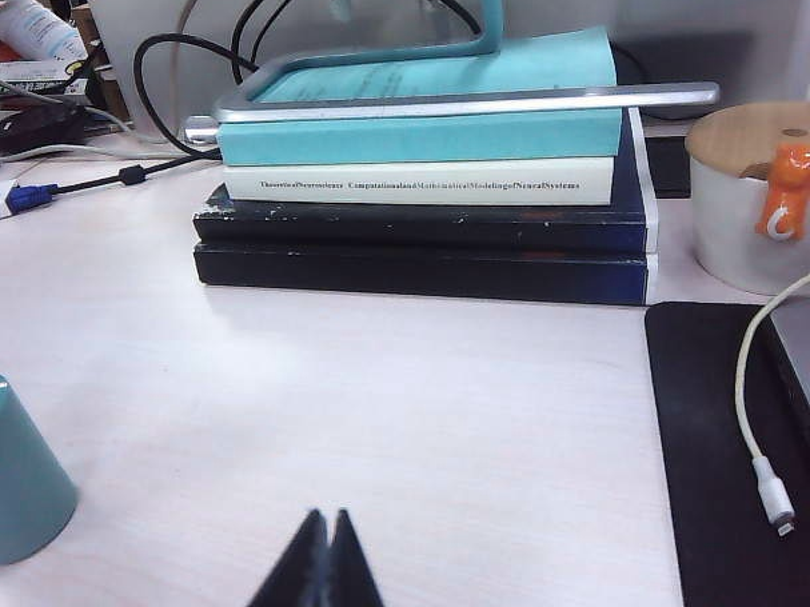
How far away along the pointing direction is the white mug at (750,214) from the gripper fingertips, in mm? Around 230 millimetres
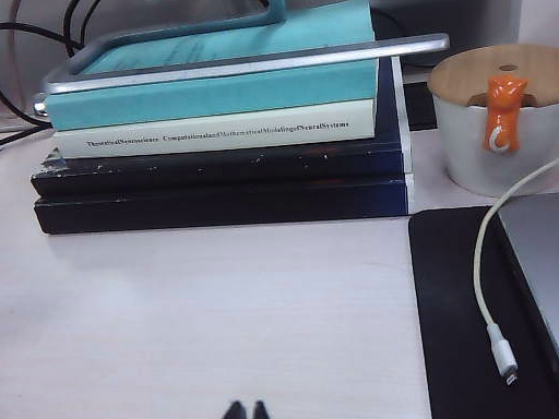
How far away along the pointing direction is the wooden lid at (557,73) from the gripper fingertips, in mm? Around 269 millimetres
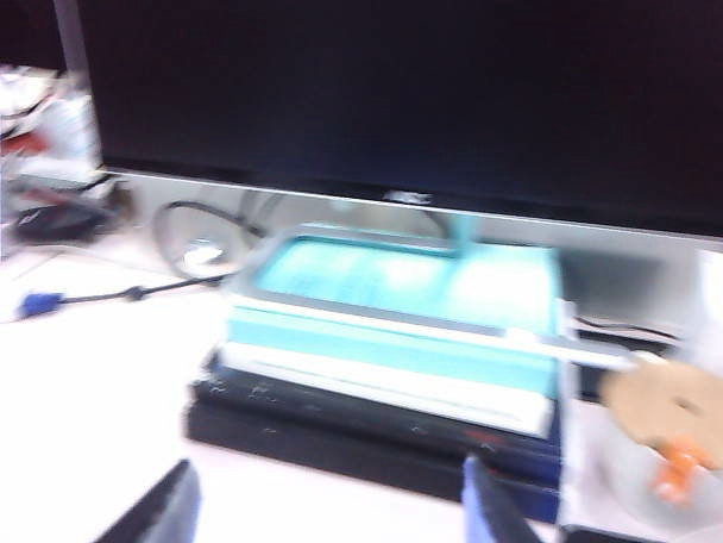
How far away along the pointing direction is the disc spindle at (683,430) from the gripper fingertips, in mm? Around 183 millimetres
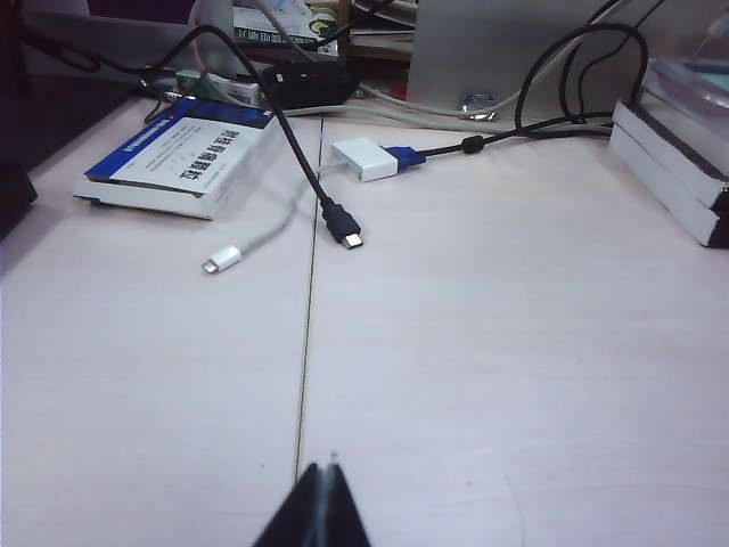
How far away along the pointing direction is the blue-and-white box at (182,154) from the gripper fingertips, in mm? Around 357 millimetres
